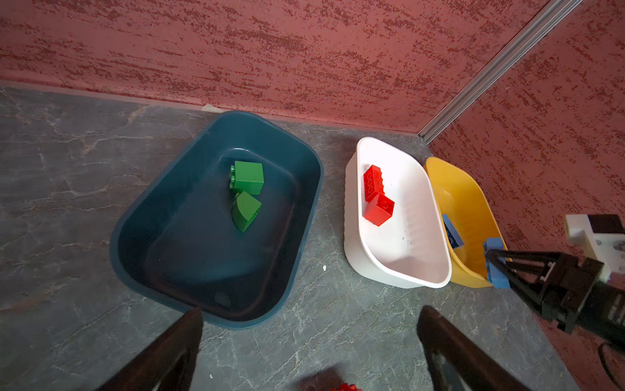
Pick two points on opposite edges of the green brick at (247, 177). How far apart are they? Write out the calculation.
True span: about 4.5 cm
Edges: (230, 176), (263, 179)
Span in pixels = sqrt((263 - 230)^2 + (179 - 176)^2) = 33 px
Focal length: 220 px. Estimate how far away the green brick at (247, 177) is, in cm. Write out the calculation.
Distance from the camera = focal length * true span / span in pixels = 220 * 4.5 / 33 = 30.0 cm
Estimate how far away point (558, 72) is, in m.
0.460
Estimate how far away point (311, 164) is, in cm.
33.8
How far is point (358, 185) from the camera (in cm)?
33.4
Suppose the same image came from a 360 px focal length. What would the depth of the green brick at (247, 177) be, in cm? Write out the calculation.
Distance from the camera = focal length * true span / span in pixels = 360 * 4.5 / 33 = 49.1 cm
